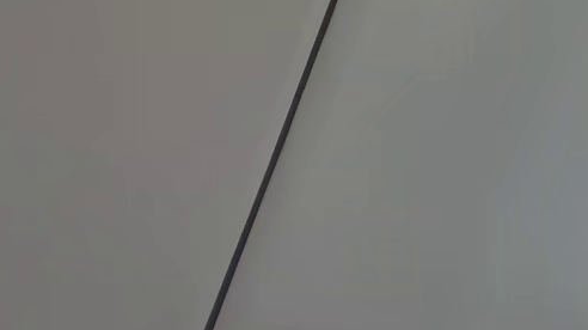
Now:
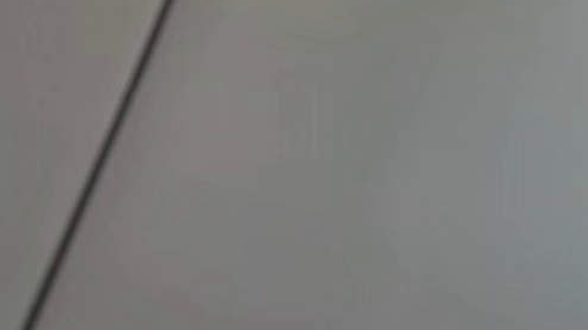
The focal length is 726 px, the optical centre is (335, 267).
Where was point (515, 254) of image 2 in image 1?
out of view
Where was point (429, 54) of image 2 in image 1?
[518, 129]
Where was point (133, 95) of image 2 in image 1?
[272, 174]
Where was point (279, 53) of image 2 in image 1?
[388, 134]
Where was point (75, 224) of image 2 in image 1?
[229, 279]
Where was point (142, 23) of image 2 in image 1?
[279, 116]
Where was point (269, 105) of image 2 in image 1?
[380, 179]
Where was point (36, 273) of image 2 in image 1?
[200, 318]
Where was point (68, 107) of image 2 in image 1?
[224, 187]
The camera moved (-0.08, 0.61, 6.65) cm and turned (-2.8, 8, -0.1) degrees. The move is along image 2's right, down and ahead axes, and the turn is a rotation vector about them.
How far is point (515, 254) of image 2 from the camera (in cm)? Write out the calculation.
Same point in image 1: out of view, so can't triangulate
Depth: about 34.2 cm
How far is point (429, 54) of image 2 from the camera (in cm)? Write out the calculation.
Same point in image 1: (518, 129)
Lens distortion: small
With the camera's turn undone = (518, 129) rotated by (2.8, -8, 0.1) degrees = (415, 96)
Parallax in y = 96 - 54 = 42 px
Pixels from centre = 96 - 267 = -171 px
Depth = (focal length * move down - pixels from centre * move ahead) / parallax = (726 * 0.61 - (-171) * 6.65) / 42 = (442.86 - (-1137.15)) / 42 = 1580.01 / 42 = 37.6 cm
